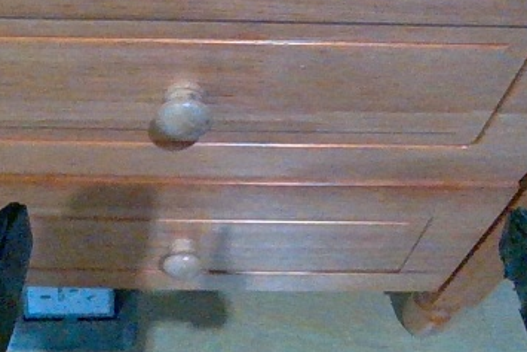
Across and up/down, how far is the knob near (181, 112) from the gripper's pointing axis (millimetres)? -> 21 millimetres to the left / 54 millimetres down
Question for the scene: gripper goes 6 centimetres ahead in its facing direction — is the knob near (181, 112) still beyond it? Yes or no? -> Yes
